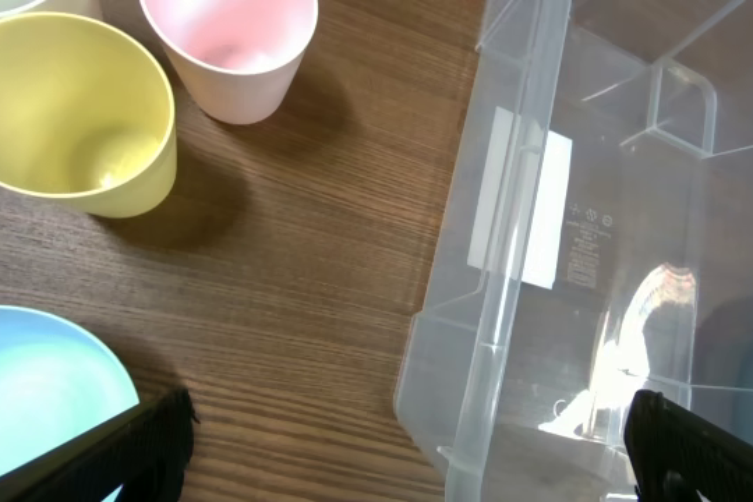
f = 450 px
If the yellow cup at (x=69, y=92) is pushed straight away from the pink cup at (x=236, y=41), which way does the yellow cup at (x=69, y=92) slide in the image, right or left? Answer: left
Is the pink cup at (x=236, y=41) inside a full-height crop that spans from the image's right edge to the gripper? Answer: no
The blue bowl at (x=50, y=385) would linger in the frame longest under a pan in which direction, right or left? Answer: left
